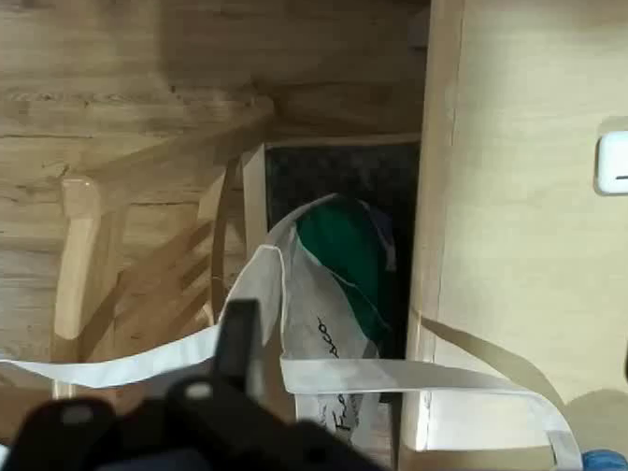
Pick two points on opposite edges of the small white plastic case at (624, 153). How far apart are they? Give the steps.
Real span ≈ 5.3 cm
Edges: (624, 131), (624, 193)
Span in the image = 193 - 131 = 62 px
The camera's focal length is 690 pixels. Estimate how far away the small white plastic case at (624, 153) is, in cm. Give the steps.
Depth = focal length * real span / span in the image = 690 * 5.3 / 62 = 59.0 cm
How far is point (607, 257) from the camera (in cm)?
62.5
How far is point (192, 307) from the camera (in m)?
0.899
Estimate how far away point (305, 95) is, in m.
1.435
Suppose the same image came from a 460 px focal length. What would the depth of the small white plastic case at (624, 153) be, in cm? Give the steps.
Depth = focal length * real span / span in the image = 460 * 5.3 / 62 = 39.3 cm
